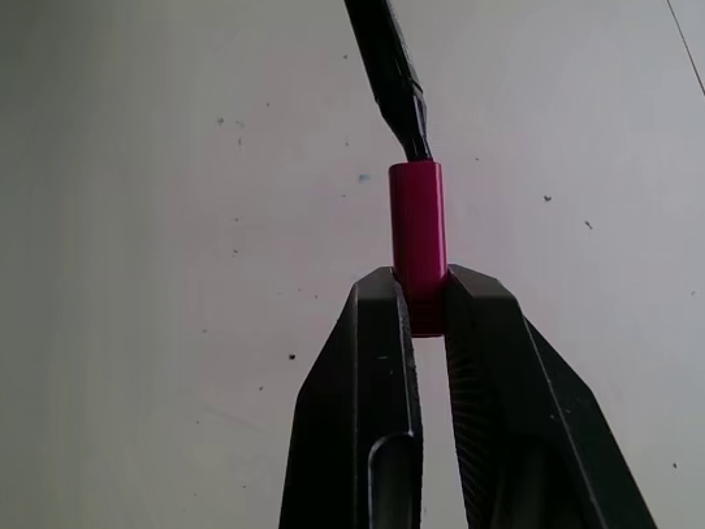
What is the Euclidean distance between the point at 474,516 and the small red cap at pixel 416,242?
4.8 cm
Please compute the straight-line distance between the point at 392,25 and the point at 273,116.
9.3 cm
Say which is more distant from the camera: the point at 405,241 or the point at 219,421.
the point at 219,421
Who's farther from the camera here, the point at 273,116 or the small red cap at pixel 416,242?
the point at 273,116
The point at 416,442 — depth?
6.1 cm
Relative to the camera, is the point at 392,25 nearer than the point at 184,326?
yes
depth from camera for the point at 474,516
7.3 cm
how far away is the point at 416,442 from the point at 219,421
10.2 cm
